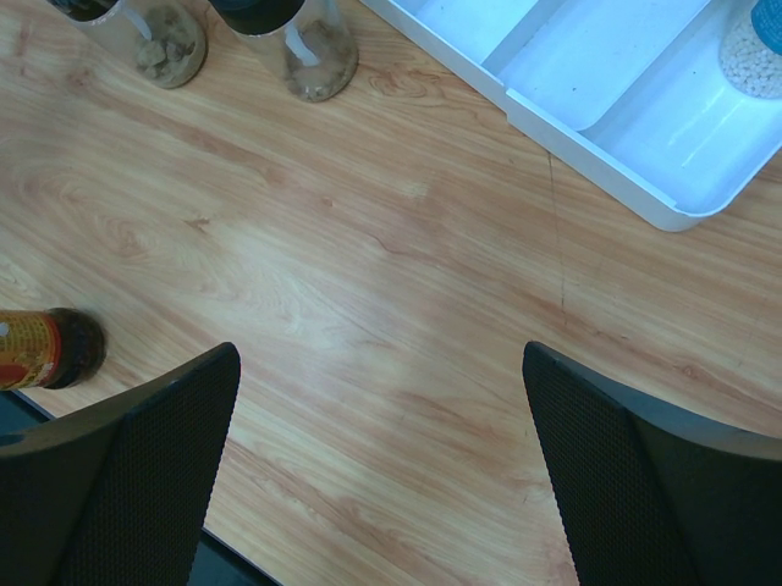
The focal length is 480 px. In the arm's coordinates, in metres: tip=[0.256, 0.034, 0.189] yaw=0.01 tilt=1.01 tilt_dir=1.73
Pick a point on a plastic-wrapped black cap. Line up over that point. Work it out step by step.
Plastic-wrapped black cap: pixel (251, 17)
Where the gripper would land: (448, 353)
Error right in the image ≈ -0.095 m
Error up in the image ≈ 0.191 m
Image right, in the arm's axes = (cos(yaw), sin(yaw)) = (cos(0.01), sin(0.01)) = (1.000, 0.010)
Image up, in the arm's axes = (-sin(yaw), cos(yaw)) = (-0.010, 1.000)
Move = error right · image right + error up · image up = -0.095 · (1.000, 0.010) + 0.191 · (-0.010, 1.000) = (-0.097, 0.190) m
Target = tip + move = (0.256, 0.034) + (-0.097, 0.190) = (0.159, 0.224) m
Distance to move = √((-0.097)² + 0.190²) = 0.213 m
Lined up before moving (within 0.02 m)? 0.213 ≥ 0.02, so no
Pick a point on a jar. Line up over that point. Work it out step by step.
Jar: pixel (302, 42)
Where the gripper would land: (448, 353)
Error right in the image ≈ -0.078 m
Error up in the image ≈ 0.195 m
Image right, in the arm's axes = (cos(yaw), sin(yaw)) = (cos(0.01), sin(0.01)) = (1.000, 0.010)
Image up, in the arm's axes = (-sin(yaw), cos(yaw)) = (-0.010, 1.000)
Move = error right · image right + error up · image up = -0.078 · (1.000, 0.010) + 0.195 · (-0.010, 1.000) = (-0.080, 0.194) m
Target = tip + move = (0.256, 0.034) + (-0.080, 0.194) = (0.176, 0.228) m
Distance to move = √((-0.080)² + 0.194²) = 0.210 m
Lined up before moving (within 0.02 m)? 0.210 ≥ 0.02, so no
